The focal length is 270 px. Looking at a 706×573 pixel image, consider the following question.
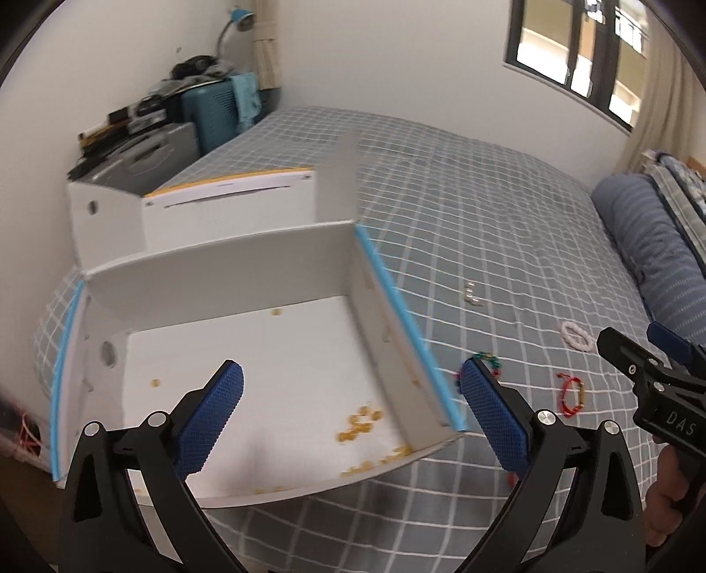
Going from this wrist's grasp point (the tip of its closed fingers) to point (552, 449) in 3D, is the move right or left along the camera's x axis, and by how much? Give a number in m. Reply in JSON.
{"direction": "right", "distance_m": 0.054}

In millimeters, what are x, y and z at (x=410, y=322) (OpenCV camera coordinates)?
(46, 26, 210)

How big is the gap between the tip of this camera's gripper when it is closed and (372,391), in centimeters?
17.3

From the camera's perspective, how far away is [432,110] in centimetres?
92.1

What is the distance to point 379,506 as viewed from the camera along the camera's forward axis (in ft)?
0.653

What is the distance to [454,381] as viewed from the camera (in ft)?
0.966

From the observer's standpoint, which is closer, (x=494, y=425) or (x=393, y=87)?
(x=494, y=425)

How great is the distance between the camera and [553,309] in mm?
393

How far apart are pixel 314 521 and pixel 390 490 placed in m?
0.081

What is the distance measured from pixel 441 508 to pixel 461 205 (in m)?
0.638

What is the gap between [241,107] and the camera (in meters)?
0.819

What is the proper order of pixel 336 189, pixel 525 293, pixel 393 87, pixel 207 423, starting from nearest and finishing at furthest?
pixel 207 423, pixel 336 189, pixel 525 293, pixel 393 87

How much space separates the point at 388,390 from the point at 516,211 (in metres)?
0.664

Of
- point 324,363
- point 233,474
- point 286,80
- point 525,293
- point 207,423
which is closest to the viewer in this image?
point 207,423

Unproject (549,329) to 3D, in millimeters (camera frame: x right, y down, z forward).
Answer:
(327, 66, 358)

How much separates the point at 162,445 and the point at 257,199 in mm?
467

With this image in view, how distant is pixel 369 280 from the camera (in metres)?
0.271

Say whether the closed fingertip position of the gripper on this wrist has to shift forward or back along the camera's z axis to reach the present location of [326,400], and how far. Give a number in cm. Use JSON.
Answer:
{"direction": "forward", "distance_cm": 14.2}

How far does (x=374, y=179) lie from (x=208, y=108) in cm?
67.0

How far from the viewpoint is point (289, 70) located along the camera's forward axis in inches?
36.45

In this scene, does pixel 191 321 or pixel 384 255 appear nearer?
pixel 191 321

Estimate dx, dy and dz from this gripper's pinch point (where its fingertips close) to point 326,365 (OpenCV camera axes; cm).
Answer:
(-2.8, 5.1, 16.9)

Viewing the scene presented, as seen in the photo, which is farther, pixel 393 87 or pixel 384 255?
pixel 393 87

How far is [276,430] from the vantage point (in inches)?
9.59

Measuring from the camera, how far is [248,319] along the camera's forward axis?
32.7cm

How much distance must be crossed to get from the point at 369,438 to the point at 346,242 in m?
0.213

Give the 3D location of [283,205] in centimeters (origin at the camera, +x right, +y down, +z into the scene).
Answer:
(-12.4, -15.4, 47.0)
